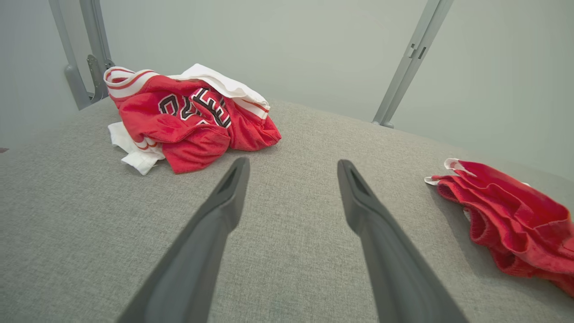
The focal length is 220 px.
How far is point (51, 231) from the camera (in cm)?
16.6
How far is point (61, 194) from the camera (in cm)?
19.0
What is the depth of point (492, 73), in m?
0.623
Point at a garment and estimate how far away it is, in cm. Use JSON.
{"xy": [510, 216], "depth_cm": 19.8}
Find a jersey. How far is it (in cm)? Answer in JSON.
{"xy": [193, 121], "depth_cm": 23.9}
